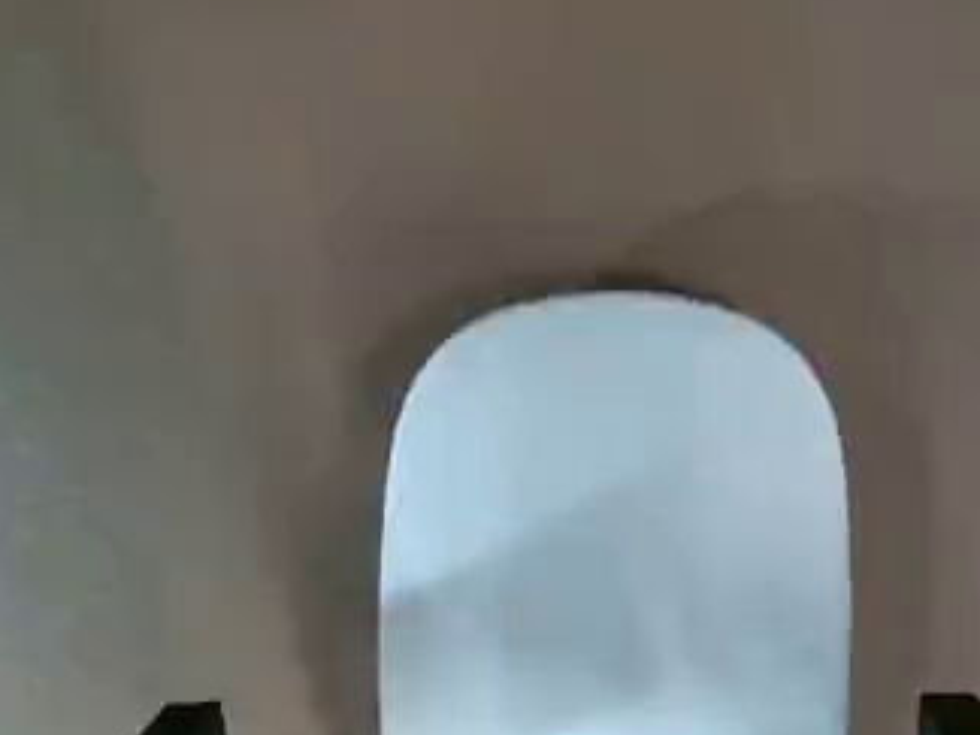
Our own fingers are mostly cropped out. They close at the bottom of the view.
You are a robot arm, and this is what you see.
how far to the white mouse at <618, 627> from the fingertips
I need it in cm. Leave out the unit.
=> 2.2
